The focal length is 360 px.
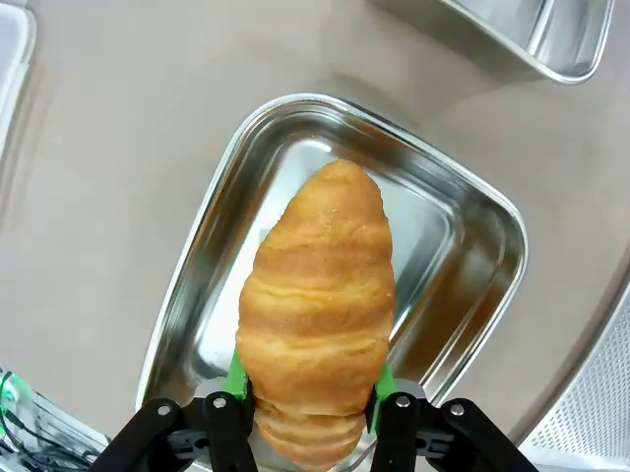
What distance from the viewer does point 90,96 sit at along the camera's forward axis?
0.528 ft

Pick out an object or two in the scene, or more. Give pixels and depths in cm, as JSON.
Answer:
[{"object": "steel container", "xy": [448, 231], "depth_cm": 17.7}, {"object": "bread", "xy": [317, 296], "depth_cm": 10.4}, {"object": "worktop", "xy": [99, 118], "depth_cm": 16.5}]

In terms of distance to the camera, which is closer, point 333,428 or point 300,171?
point 333,428

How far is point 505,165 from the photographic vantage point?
17.2 cm

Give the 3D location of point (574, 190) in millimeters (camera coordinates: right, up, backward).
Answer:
(156, 32, -175)

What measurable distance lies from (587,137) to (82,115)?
0.298 m

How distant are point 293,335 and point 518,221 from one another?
3.60 inches

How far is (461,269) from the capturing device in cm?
17.1

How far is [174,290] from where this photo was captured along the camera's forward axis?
0.435ft

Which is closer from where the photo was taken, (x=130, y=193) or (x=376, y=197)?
(x=376, y=197)

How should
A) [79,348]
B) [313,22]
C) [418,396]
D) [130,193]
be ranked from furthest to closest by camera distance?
[79,348]
[130,193]
[313,22]
[418,396]

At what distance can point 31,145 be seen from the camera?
0.547 feet

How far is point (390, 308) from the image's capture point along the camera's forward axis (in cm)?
11.1

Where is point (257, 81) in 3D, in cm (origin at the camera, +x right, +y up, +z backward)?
(-2.9, 7.9, -16.2)

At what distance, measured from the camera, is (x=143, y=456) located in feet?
0.241

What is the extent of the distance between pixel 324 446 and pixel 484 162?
156 millimetres

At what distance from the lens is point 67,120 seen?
16.4 cm

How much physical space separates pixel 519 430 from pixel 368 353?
0.733 feet
